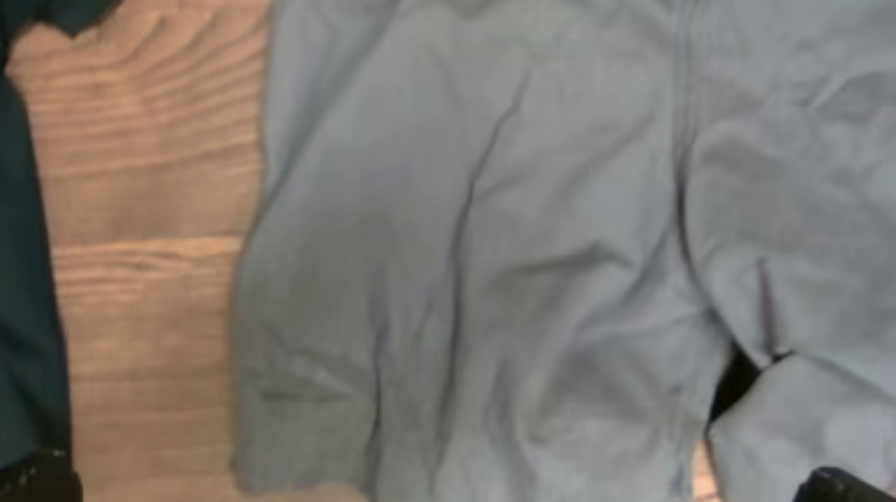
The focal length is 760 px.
Question: After spinning the image half a turn, is the grey garment @ (723, 75) on the right-hand side?
Answer: no

Question: If someone accidentally deleted half the image and the part of the grey garment @ (723, 75) survived, which half went, right or left?
Answer: left

